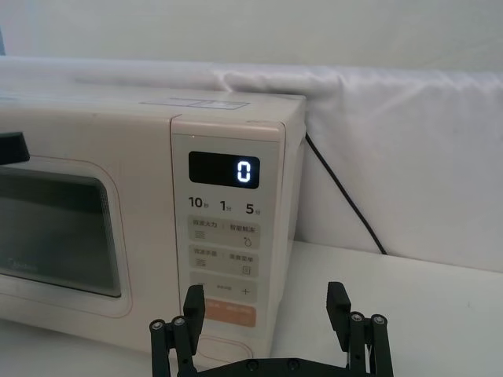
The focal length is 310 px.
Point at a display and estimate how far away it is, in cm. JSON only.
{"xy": [224, 169], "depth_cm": 22.0}
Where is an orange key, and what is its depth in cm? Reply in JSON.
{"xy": [229, 316], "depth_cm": 26.7}
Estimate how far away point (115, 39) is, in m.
0.644
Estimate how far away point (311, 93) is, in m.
0.458
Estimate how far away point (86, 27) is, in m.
0.653
